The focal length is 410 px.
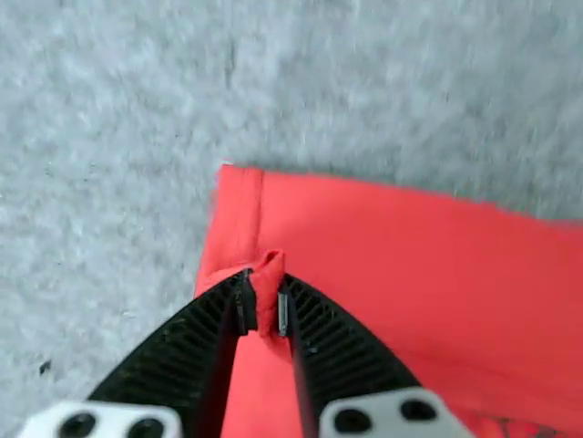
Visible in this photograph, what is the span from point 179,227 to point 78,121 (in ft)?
0.22

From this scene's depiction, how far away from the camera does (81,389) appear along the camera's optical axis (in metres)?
0.20

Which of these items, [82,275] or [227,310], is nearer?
[227,310]

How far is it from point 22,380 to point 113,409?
0.17 metres

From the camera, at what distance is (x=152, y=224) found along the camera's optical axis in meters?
0.19

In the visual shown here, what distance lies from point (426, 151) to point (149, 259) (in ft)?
0.45

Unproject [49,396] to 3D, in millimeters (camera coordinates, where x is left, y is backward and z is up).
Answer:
(113, -203, -89)

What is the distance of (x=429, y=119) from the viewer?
185 mm

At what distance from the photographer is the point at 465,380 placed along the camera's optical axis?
0.17m

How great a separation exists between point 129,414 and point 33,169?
0.16 metres

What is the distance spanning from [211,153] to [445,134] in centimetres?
10.6

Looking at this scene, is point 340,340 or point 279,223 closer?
point 340,340

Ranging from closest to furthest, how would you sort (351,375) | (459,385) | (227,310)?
(351,375)
(227,310)
(459,385)

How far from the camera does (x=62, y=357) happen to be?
201mm

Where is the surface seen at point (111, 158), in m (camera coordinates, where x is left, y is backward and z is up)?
(0.078, -0.191, 0.026)

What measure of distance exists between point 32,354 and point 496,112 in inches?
9.61

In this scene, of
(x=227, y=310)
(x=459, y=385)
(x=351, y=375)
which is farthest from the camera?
(x=459, y=385)

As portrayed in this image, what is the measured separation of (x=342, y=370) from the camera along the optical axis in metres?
0.09

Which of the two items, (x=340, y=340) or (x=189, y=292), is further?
(x=189, y=292)

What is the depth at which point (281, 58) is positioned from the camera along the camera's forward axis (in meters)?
0.18

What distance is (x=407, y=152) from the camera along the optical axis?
0.613 feet

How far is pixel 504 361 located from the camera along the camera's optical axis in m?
0.17

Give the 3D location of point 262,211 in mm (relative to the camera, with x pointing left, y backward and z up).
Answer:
(8, -179, 2)
